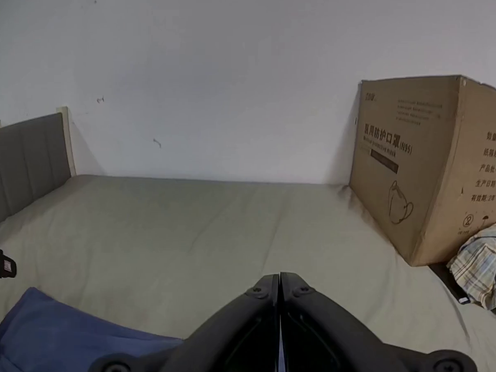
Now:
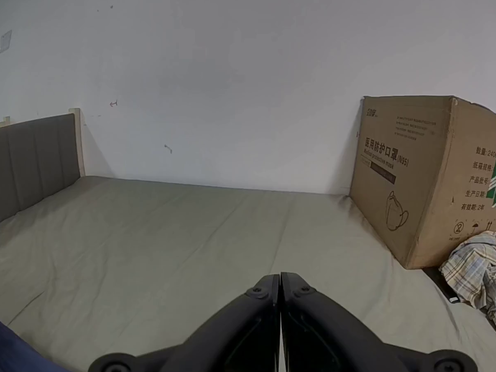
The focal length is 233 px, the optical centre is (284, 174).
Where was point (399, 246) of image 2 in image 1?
[404, 241]
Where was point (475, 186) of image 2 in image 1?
[485, 175]
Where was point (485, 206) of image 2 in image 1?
[495, 197]
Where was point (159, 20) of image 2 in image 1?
[144, 10]
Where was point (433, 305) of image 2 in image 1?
[441, 306]
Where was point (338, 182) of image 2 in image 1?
[337, 171]
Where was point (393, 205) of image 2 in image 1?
[397, 196]
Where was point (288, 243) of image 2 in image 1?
[283, 240]
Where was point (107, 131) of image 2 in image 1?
[96, 128]
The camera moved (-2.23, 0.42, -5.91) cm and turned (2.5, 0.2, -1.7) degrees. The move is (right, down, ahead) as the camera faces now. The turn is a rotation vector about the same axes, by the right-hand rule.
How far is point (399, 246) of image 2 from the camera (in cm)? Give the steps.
Match in image 1: (404, 241)
Lens distortion: too large to triangulate
Estimated depth: about 65.4 cm
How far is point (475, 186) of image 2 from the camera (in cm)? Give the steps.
Match in image 1: (485, 175)
Lens distortion: too large to triangulate
Estimated depth: about 52.4 cm
